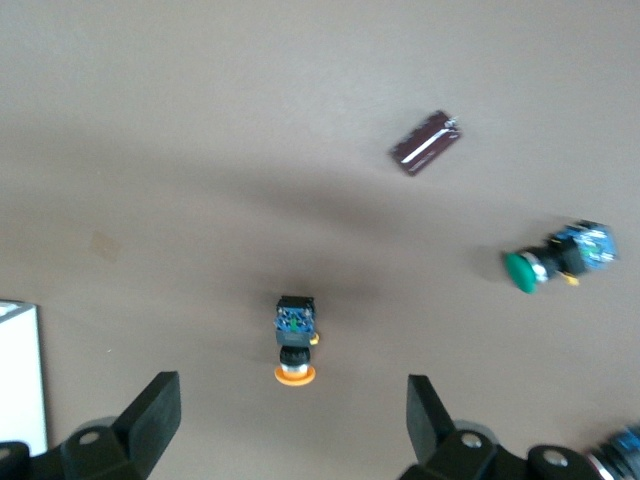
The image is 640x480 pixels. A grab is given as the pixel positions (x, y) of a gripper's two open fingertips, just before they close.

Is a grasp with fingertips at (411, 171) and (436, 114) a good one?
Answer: No

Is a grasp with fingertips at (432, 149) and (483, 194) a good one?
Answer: No

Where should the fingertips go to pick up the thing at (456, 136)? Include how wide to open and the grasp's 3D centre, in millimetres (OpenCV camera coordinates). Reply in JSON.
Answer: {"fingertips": [[404, 120], [442, 166]], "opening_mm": 51, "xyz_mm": [86, -83, 326]}

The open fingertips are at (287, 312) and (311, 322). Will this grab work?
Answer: No

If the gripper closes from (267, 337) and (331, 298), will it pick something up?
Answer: Yes

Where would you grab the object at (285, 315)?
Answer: [[266, 306], [333, 328]]

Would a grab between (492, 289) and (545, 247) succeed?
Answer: No

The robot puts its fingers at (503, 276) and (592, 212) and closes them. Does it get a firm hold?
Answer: Yes

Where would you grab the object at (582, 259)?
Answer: [[542, 227], [565, 288]]

